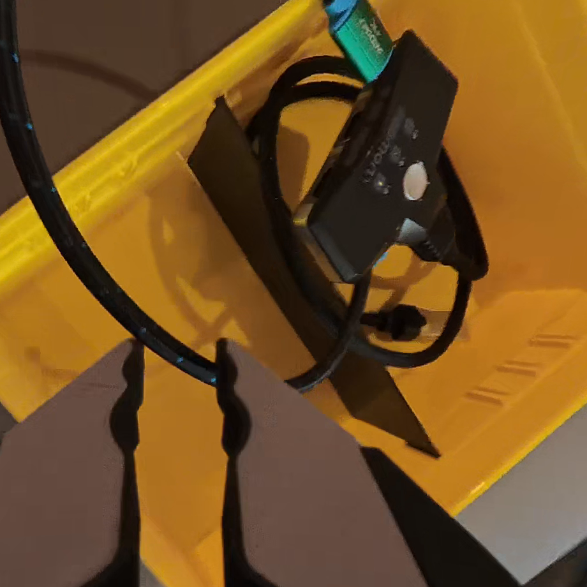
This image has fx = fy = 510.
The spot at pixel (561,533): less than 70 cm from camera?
Yes.
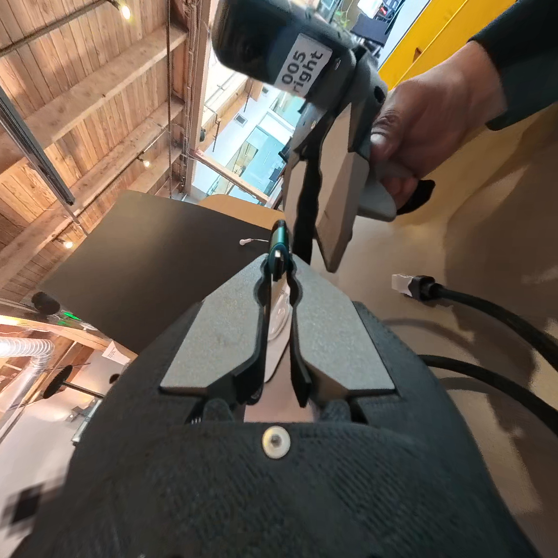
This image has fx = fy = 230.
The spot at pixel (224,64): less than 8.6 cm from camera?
No.
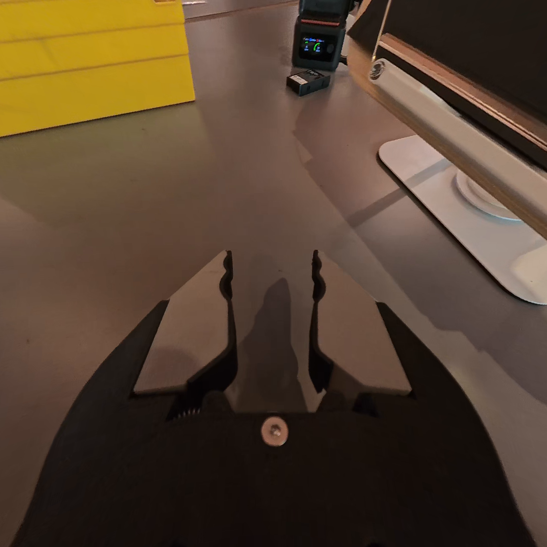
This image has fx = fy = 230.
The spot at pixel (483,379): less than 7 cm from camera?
No.
